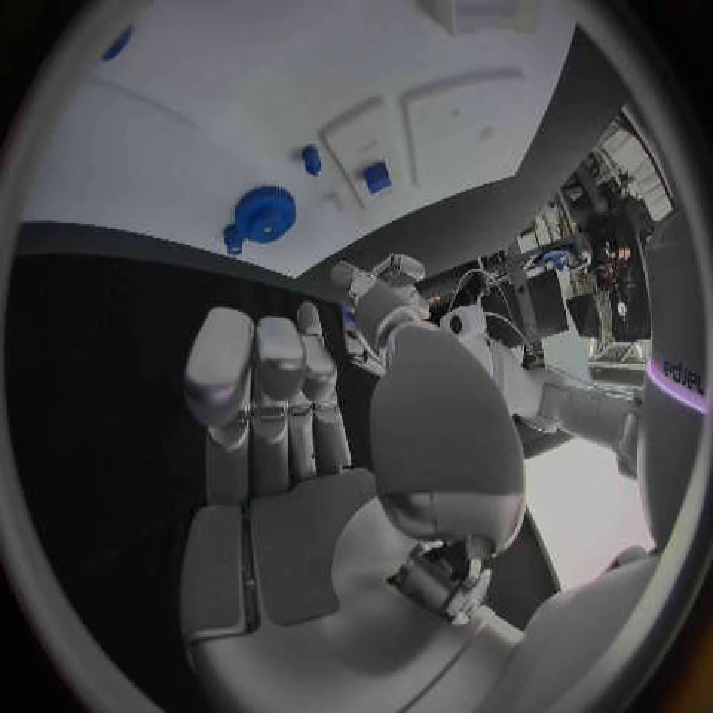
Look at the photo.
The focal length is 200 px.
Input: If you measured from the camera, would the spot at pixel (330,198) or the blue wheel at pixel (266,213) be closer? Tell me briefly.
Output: That would be the blue wheel at pixel (266,213).
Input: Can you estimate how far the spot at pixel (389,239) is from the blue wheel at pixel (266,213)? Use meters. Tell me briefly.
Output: About 0.236m apart.
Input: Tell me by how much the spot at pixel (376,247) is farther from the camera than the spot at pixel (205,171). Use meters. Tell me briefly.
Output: The spot at pixel (376,247) sits 0.240m further back.
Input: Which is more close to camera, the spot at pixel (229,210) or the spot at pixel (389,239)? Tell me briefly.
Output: The spot at pixel (229,210) is nearer.
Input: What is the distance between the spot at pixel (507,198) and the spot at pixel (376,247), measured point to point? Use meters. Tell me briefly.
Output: 0.258m or so.
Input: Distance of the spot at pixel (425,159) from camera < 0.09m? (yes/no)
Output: no
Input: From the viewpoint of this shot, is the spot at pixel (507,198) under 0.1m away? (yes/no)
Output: no
